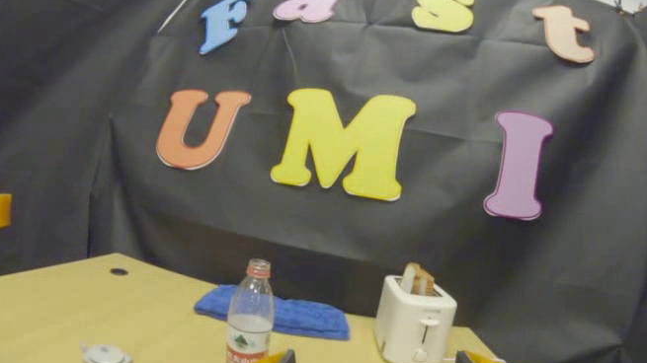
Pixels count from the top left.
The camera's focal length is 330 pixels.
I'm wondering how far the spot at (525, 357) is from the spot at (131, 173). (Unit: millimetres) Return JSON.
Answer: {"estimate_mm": 1447}
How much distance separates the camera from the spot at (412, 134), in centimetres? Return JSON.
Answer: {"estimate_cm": 79.0}
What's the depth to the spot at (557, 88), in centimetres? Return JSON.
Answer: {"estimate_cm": 65.1}
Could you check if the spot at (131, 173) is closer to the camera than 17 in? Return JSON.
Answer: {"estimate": false}
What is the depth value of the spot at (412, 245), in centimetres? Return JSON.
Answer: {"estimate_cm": 74.5}
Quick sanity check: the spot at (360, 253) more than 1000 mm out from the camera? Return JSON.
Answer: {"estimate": false}
